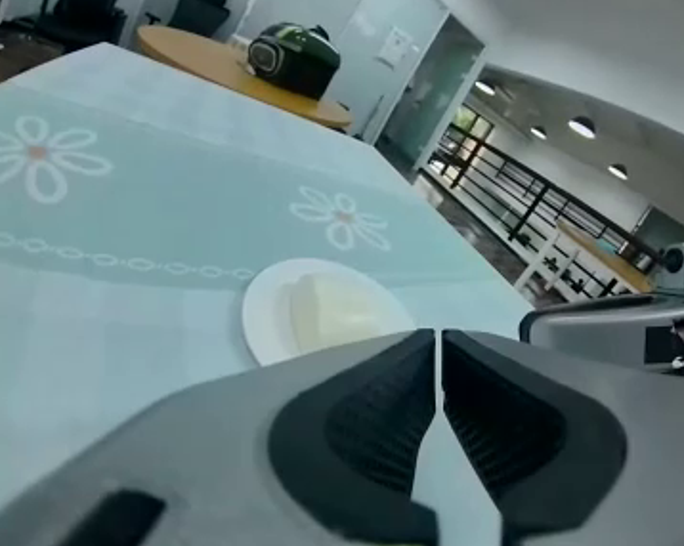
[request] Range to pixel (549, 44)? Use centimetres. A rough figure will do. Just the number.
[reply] 218
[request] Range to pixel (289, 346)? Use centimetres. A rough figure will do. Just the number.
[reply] 22
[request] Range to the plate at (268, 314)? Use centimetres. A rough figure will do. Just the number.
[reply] 24
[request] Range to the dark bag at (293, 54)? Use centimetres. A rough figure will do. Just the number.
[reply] 91
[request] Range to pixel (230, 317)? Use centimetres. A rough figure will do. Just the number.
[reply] 22
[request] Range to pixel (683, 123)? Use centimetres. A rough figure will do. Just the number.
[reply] 116
